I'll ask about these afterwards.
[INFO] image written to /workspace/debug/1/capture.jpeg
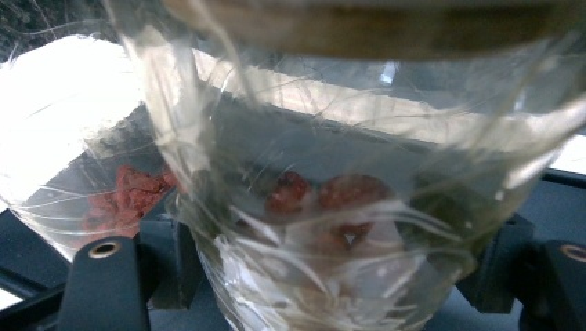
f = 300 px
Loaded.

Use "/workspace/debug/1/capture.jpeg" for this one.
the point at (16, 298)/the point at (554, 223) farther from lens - The point at (554, 223)
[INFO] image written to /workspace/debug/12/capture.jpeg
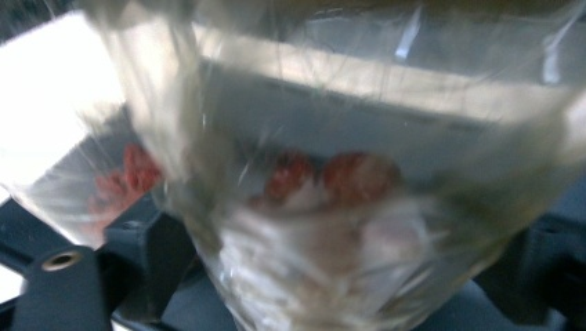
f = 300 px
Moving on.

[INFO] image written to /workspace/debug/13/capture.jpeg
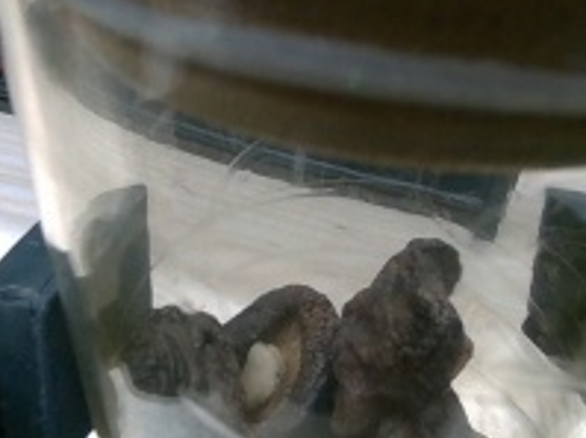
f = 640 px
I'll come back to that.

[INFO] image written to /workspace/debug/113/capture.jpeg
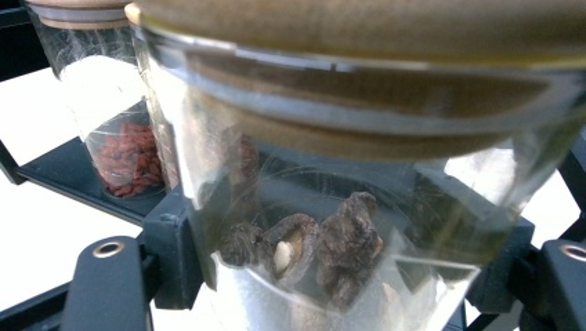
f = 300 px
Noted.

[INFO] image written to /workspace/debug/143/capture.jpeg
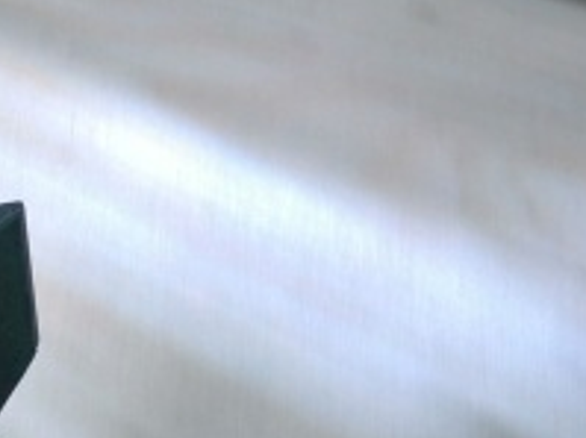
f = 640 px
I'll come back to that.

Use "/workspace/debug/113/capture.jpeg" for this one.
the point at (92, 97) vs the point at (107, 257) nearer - The point at (107, 257)
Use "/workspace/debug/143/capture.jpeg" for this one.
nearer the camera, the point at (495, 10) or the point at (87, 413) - The point at (87, 413)
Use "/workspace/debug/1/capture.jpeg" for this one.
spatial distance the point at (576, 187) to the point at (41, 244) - 0.34 m
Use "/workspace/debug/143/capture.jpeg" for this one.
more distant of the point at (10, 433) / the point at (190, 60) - The point at (190, 60)
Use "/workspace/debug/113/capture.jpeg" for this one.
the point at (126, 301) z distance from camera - 0.05 m
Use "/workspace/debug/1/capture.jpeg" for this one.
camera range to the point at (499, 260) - 0.07 m
